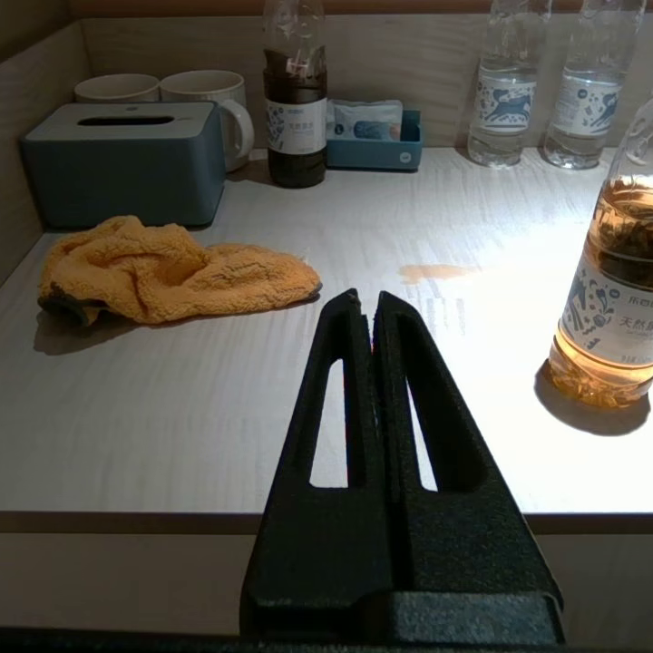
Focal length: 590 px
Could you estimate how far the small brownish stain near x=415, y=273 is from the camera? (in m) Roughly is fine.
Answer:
Approximately 0.50 m
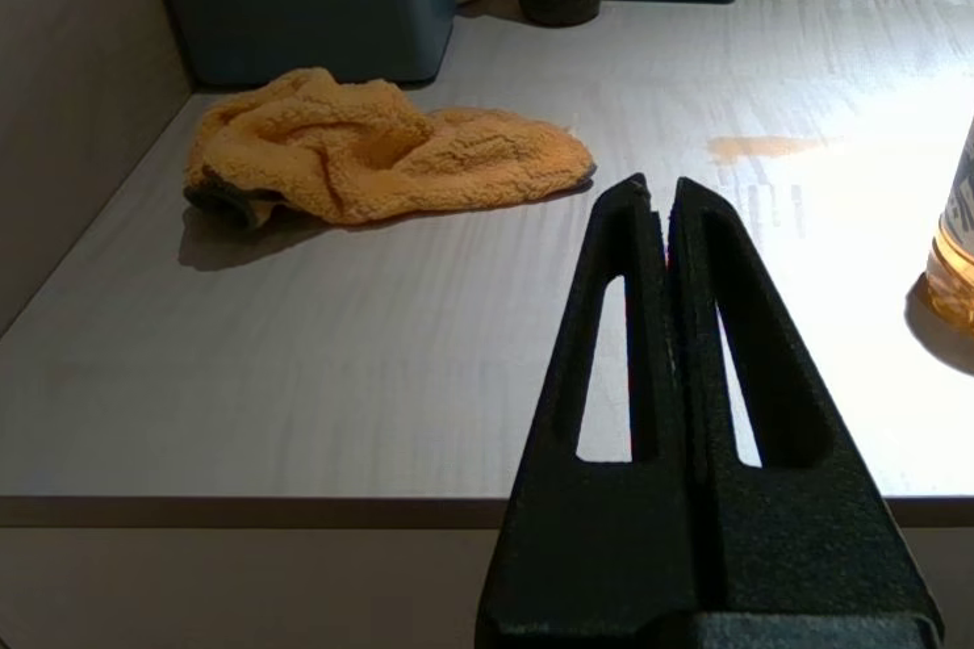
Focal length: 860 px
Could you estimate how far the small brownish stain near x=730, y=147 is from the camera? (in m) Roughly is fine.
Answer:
Approximately 0.51 m
